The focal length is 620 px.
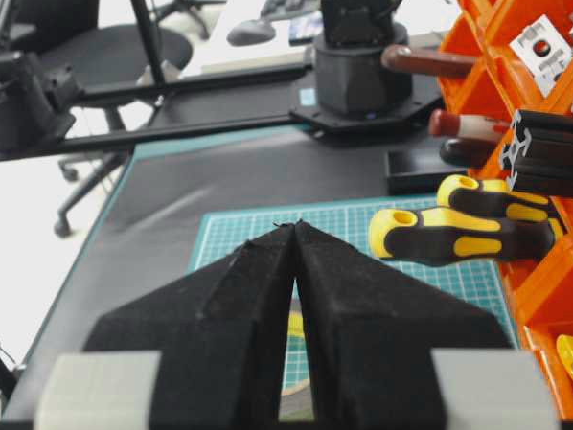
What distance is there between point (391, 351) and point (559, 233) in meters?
0.269

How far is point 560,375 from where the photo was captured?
262 mm

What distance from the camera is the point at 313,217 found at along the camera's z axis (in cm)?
59.2

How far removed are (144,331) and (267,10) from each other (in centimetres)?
112.5

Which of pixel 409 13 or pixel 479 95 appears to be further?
pixel 409 13

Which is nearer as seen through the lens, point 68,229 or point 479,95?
point 479,95

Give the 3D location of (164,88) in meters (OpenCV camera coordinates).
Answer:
(-0.171, -0.177, 0.871)

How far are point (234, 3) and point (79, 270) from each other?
2.479ft

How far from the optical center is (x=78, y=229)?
1.645m

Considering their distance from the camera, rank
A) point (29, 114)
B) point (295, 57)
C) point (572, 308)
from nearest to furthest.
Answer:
point (572, 308) → point (29, 114) → point (295, 57)

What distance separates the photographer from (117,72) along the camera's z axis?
5.118ft

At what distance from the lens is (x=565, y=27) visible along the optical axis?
0.984 ft

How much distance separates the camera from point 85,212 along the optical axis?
1702 millimetres

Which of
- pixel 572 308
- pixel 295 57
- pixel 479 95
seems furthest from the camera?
pixel 295 57

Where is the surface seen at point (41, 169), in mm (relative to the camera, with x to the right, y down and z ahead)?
(-755, -142, 1918)

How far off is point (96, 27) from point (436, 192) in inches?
61.22

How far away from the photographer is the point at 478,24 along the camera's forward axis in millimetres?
332

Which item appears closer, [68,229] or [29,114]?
[29,114]

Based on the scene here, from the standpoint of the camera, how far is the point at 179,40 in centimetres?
160.1

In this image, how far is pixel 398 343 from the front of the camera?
7.1 centimetres

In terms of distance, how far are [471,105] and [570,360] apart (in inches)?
8.51

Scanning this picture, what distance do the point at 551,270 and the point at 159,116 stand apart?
0.642 m

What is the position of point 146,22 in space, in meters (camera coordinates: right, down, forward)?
(-0.187, -0.256, 0.829)
